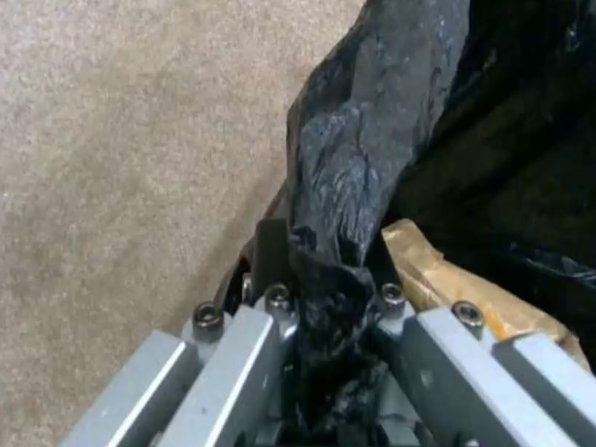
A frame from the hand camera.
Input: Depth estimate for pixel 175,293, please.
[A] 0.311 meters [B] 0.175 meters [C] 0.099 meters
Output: A
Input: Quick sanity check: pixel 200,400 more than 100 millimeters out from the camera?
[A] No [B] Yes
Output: A
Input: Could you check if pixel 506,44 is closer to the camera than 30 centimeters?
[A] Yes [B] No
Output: A
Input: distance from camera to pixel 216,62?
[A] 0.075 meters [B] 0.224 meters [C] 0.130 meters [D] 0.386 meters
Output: D
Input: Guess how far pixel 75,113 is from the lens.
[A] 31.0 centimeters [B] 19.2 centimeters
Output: A
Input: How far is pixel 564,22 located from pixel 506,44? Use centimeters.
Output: 2.1 centimeters
